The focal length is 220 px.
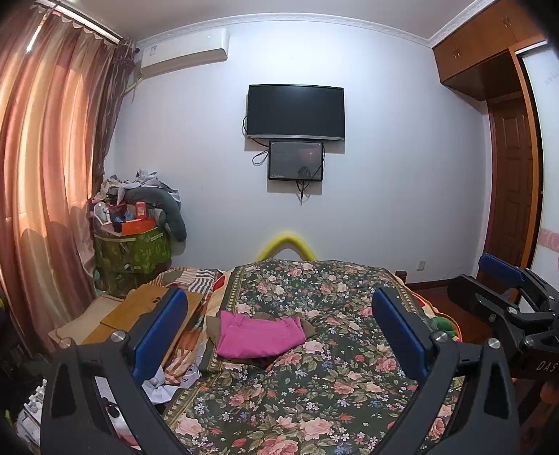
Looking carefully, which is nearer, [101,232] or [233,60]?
[101,232]

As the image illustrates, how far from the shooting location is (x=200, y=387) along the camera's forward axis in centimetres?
38.7

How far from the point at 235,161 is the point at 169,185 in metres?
0.614

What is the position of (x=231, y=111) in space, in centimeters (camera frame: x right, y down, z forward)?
(-37.8, -91.3, 155.5)

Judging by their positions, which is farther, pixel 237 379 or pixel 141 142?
pixel 141 142

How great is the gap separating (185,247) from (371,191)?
1.625 m

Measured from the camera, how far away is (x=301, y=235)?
174.5cm

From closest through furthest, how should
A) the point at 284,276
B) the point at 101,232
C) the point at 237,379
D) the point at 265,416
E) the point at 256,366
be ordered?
the point at 265,416 < the point at 237,379 < the point at 256,366 < the point at 284,276 < the point at 101,232

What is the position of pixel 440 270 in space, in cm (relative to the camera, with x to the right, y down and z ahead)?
(163.8, 43.5, 179.3)

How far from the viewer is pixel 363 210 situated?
1685mm

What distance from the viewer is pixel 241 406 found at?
343mm

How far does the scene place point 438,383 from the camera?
1.69 inches

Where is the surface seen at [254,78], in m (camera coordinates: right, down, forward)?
(-0.200, -1.194, 1.485)

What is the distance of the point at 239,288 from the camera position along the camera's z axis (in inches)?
34.58

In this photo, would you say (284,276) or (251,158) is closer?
(284,276)

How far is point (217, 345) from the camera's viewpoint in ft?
1.802

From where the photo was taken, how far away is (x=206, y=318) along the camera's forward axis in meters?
0.631

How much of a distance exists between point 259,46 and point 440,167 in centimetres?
191.3

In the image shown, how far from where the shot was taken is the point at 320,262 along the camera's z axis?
3.530ft

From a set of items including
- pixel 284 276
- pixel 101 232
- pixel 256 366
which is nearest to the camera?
pixel 256 366

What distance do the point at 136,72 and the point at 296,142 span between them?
5.946ft

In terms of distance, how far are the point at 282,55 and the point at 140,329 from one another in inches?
78.27

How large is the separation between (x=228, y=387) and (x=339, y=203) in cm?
150.3
